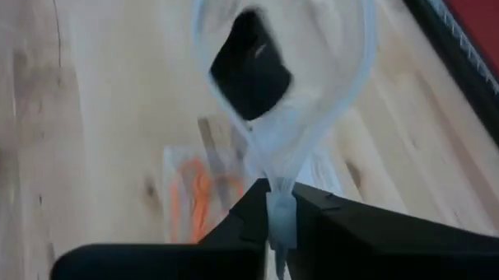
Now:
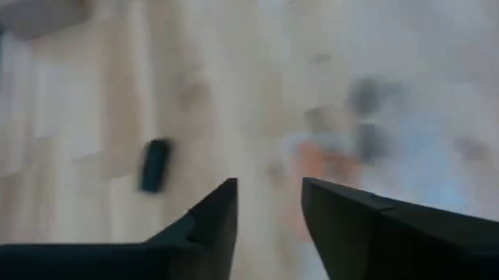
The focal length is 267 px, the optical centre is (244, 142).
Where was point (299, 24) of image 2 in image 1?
[198, 20]
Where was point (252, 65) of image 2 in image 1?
[135, 57]
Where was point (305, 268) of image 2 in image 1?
out of view
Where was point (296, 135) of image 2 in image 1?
[183, 149]
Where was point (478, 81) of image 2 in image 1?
[361, 108]
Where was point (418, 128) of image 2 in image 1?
[311, 149]
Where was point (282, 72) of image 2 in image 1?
[172, 70]
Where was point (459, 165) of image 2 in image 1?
[345, 189]
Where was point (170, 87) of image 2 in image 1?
[3, 67]
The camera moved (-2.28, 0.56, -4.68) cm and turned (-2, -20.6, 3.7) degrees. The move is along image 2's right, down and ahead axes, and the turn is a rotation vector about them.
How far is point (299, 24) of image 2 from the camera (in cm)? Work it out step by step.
In image 1: (198, 20)
Lens distortion: small
Without the rotation = (198, 20) rotated by (2, 20.6, -3.7) degrees = (287, 9)
Parallax in y = 9 − 24 = -15 px
Pixels from centre = 9 − 142 = -133 px
Depth = (focal length × move down − pixels from centre × move ahead) / parallax = (267 × 0.56 − (-133) × (-4.68)) / (-15) = (149.52 − 622.44) / (-15) = -472.92 / (-15) = 31.5 cm
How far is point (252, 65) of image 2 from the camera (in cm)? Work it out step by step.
In image 1: (135, 57)
Lens distortion: small
Without the rotation = (135, 57) rotated by (2, 20.6, -3.7) degrees = (231, 57)
Parallax in x = 231 − 252 = -21 px
Pixels from centre = 231 − 244 = -13 px
Depth = (focal length × move right − pixels from centre × move ahead) / parallax = (267 × (-2.28) − (-13) × (-4.68)) / (-21) = (-608.76 − 60.84) / (-21) = -669.6 / (-21) = 31.9 cm
